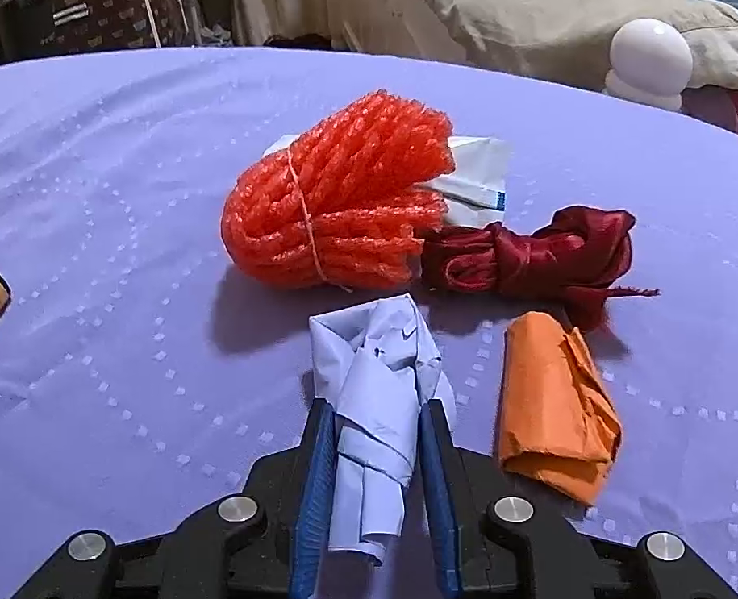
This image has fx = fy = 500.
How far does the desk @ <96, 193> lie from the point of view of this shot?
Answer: 22.2 cm
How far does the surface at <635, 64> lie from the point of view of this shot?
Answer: 26.0 cm
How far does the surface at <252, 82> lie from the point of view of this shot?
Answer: 28.8 cm
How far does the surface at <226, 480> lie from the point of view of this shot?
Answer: 13.0 cm
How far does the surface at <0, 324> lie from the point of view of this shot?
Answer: 16.9 cm
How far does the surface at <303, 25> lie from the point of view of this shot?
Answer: 172.3 cm
